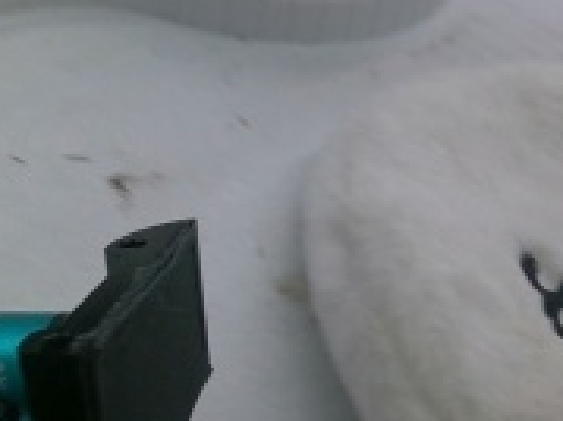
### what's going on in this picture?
a black gripper finger with a teal part behind it is next to a fuzzy off-white object with a black mark, on a whitish surface with some dark smudges.

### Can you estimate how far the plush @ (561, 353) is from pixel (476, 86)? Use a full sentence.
The distance from pixel (476, 86) to the plush @ (561, 353) is 10.7 cm.

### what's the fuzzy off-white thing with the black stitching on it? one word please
plush

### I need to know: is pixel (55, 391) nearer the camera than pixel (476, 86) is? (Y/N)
Y

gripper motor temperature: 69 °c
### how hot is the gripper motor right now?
69 °c

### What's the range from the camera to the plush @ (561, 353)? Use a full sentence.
By my estimate, the plush @ (561, 353) is 15.6 cm from the camera.

